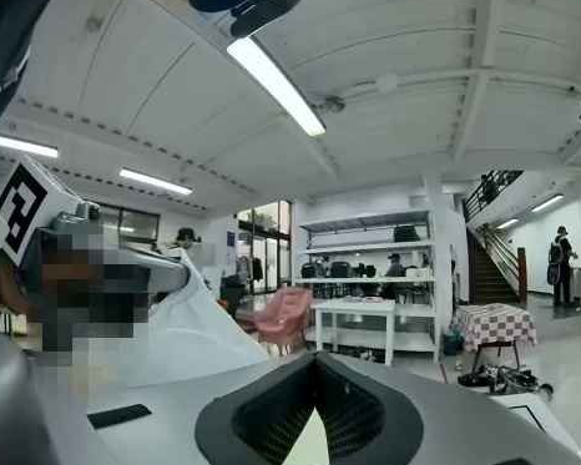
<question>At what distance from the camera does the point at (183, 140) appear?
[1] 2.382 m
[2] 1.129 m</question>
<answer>1</answer>
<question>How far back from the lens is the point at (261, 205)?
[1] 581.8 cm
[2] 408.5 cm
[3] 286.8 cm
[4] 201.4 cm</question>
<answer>2</answer>
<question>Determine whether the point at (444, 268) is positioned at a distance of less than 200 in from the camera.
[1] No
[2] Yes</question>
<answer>2</answer>
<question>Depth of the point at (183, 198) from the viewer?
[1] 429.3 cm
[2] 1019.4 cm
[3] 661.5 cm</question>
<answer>1</answer>
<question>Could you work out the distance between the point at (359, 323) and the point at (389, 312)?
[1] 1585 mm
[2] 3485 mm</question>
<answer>1</answer>
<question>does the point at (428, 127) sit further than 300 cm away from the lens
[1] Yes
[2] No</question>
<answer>2</answer>
